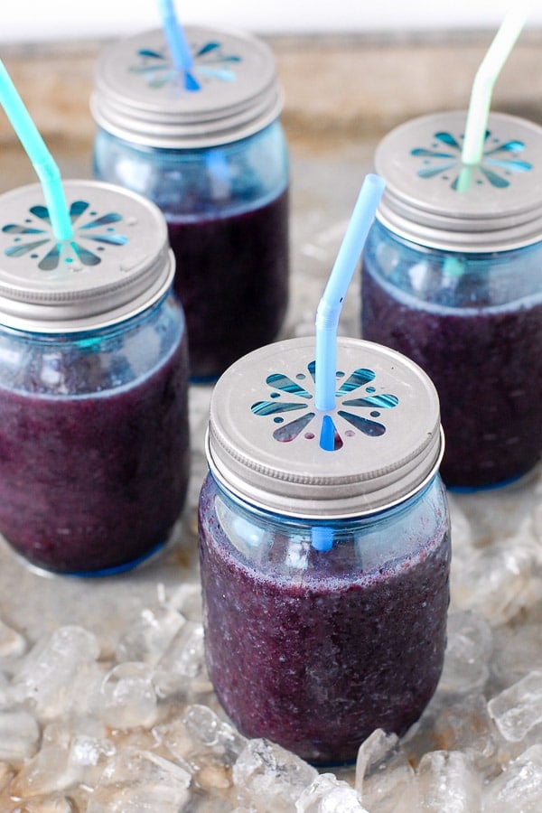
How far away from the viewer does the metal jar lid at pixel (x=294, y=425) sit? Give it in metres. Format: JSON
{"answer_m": 0.566}
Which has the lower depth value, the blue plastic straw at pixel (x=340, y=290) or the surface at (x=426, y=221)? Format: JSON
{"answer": "blue plastic straw at pixel (x=340, y=290)"}
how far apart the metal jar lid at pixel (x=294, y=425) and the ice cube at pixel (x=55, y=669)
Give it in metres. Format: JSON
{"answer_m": 0.137}
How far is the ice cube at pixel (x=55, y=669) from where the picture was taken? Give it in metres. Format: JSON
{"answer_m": 0.637}
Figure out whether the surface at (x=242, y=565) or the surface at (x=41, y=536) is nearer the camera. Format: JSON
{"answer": "surface at (x=242, y=565)"}
